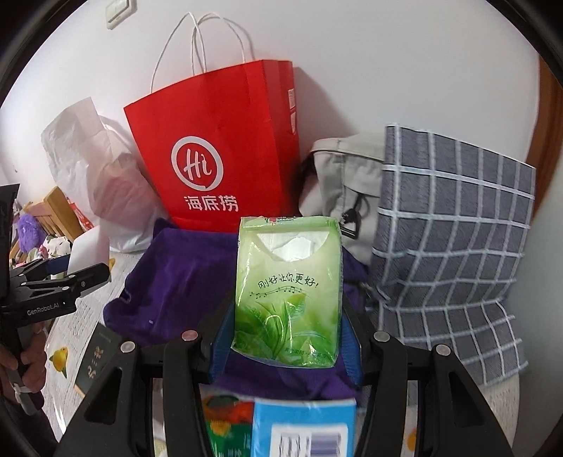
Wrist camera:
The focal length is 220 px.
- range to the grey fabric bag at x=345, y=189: 260 millimetres
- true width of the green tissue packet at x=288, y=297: 52 millimetres
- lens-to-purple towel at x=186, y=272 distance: 326 millimetres
